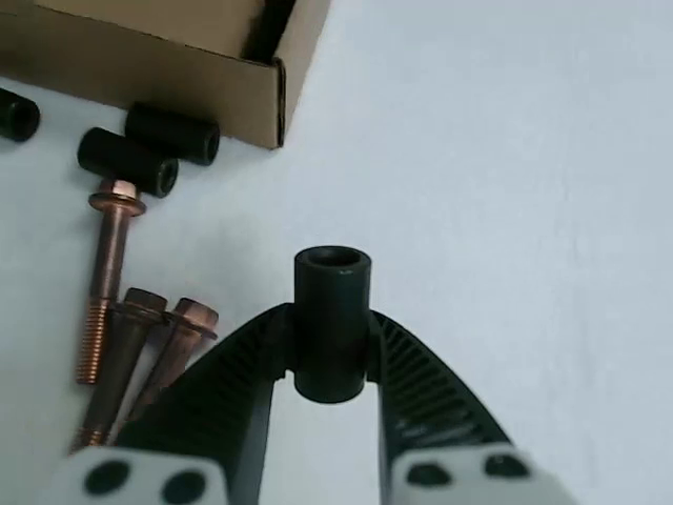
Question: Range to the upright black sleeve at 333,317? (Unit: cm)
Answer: 12.5

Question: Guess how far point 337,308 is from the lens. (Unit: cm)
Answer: 12.4

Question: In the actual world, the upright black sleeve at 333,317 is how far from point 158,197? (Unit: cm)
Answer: 10.7

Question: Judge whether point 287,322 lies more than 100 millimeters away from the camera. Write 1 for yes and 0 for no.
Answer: 1

